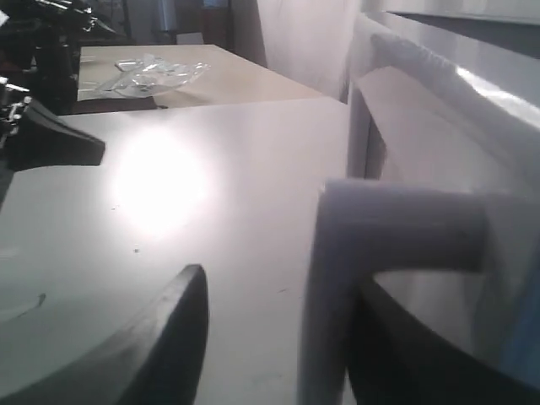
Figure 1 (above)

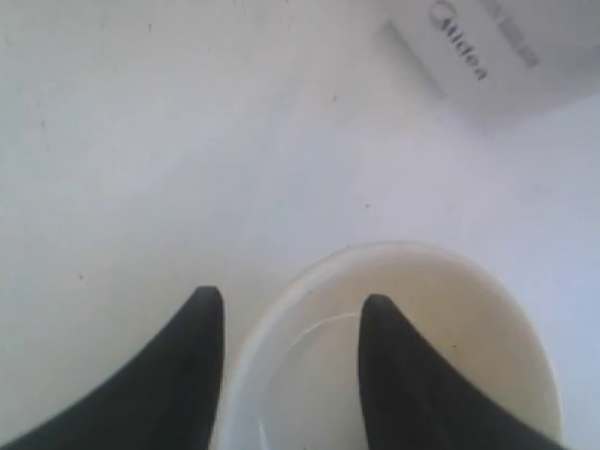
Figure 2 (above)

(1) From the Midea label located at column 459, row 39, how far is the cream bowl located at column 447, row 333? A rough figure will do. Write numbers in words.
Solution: twelve centimetres
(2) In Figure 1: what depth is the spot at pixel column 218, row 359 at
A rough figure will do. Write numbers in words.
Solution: thirty-five centimetres
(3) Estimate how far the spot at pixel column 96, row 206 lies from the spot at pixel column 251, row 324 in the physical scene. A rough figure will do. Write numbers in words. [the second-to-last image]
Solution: thirty centimetres
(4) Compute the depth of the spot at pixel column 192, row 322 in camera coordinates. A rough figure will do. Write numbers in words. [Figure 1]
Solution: nine centimetres
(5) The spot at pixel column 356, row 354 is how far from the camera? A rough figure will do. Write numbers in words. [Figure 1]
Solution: ten centimetres
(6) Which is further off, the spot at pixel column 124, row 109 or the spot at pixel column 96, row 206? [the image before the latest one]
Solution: the spot at pixel column 124, row 109
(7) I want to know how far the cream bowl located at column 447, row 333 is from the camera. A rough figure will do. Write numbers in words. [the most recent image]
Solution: twenty-three centimetres
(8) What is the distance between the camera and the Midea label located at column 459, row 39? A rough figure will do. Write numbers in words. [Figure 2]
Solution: twenty-two centimetres
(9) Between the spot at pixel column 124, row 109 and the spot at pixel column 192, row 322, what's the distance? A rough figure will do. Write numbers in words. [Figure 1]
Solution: ninety-seven centimetres
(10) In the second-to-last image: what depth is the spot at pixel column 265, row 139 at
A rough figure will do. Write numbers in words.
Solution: eighty-two centimetres
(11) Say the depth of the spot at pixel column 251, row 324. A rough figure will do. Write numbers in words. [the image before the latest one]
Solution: thirty-nine centimetres
